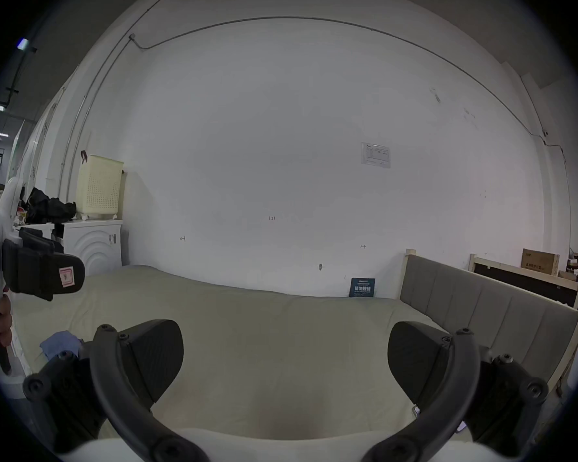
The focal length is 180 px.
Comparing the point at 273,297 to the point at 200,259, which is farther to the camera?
the point at 200,259

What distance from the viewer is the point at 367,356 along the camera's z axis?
20.17 inches

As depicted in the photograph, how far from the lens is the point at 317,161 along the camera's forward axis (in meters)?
1.133

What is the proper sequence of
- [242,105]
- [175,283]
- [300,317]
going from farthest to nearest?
[242,105] → [175,283] → [300,317]

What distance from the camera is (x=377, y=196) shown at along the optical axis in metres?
1.134

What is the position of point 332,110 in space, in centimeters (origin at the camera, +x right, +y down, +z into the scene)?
(30.5, -85.8, 110.8)

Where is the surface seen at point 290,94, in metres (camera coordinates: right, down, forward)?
(0.011, -0.987, 1.105)

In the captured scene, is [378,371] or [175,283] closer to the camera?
[378,371]

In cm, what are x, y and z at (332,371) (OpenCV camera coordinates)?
(13.6, 43.3, 45.2)

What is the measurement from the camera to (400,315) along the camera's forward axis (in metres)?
0.801

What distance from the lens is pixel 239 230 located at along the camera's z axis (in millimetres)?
1163

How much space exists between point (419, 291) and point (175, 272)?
1.621m

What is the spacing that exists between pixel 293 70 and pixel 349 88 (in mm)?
453

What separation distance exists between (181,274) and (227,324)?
0.750 metres

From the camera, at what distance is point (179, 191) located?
3.820ft

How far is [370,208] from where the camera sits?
44.83 inches

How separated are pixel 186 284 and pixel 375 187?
1.382 meters

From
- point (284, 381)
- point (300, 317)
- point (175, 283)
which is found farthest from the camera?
point (175, 283)

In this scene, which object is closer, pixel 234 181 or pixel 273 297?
pixel 273 297

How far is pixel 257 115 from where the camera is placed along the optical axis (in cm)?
112.0

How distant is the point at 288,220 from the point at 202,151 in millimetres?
791

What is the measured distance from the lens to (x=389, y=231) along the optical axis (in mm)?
1141

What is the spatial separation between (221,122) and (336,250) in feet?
3.968
